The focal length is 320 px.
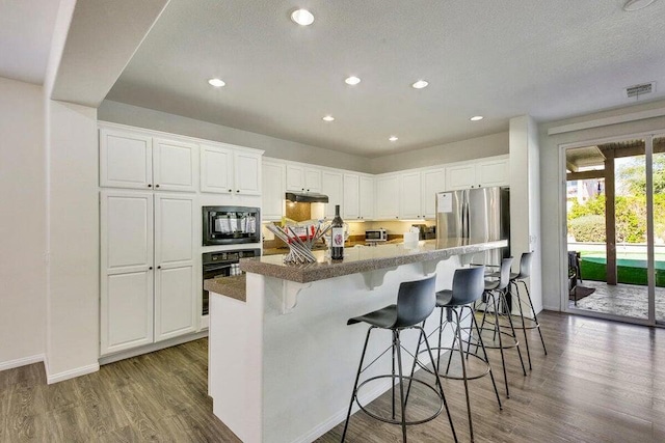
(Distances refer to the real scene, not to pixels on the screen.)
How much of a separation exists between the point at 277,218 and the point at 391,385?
114 inches

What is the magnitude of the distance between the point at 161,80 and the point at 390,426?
352 cm

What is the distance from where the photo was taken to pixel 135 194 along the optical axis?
3.17m

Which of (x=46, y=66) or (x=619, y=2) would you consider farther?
(x=46, y=66)

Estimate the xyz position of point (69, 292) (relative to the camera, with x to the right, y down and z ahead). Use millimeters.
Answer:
(-2281, 612, 2768)

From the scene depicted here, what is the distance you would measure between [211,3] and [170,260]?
246cm

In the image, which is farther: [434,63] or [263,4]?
[434,63]

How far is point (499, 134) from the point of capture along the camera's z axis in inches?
199

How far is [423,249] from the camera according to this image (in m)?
2.34

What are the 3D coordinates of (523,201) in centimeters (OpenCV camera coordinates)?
(255, -26, 428)

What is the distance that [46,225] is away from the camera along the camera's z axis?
9.52 feet

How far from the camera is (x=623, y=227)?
166 inches

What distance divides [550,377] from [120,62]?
4.04 meters

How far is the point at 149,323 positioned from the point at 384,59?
11.1ft

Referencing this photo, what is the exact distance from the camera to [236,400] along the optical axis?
1.95 meters

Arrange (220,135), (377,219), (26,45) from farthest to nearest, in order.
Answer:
(377,219) > (220,135) > (26,45)

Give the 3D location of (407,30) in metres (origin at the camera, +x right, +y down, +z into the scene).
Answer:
(0.55, -1.39, 2.32)

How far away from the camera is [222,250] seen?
3787mm

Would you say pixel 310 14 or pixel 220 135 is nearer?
pixel 310 14

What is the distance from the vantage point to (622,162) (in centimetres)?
423

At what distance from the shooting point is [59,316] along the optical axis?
8.94ft

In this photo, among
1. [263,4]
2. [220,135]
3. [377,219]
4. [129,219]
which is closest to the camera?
[263,4]

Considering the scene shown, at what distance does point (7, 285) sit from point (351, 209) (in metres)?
4.53
